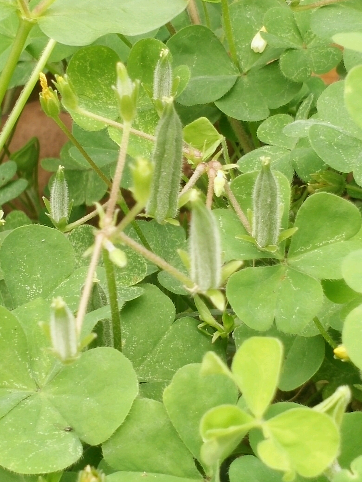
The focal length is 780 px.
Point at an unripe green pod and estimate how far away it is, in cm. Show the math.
Pixel: (166, 166)
Edge pixels: (161, 221), (172, 101)
Apparent size = sqrt((172 - 161)**2 + (221 - 101)**2) = 121 px
True size ~ 1.4 cm
Distance from the camera = focal length * true size / apparent size = 780 * 1.4 / 121 = 9.0 cm
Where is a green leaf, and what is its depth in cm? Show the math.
Pixel: (160, 337)
Edge pixels: (128, 302), (184, 364)
Apparent size = sqrt((184 - 128)**2 + (364 - 302)**2) = 84 px
True size ~ 1.1 cm
Distance from the camera = focal length * true size / apparent size = 780 * 1.1 / 84 = 10.2 cm
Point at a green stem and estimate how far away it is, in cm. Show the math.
Pixel: (113, 300)
Edge pixels: (105, 249), (119, 350)
Apparent size = sqrt((119 - 105)**2 + (350 - 249)**2) = 102 px
True size ~ 1.2 cm
Distance from the camera = focal length * true size / apparent size = 780 * 1.2 / 102 = 9.2 cm
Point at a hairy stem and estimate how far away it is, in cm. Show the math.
Pixel: (133, 131)
Edge pixels: (76, 110), (201, 156)
Apparent size = sqrt((201 - 76)**2 + (156 - 110)**2) = 133 px
True size ~ 1.7 cm
Distance from the camera = focal length * true size / apparent size = 780 * 1.7 / 133 = 10.0 cm
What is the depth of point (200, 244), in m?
0.08
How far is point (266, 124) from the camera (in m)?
0.12
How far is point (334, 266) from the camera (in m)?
0.10
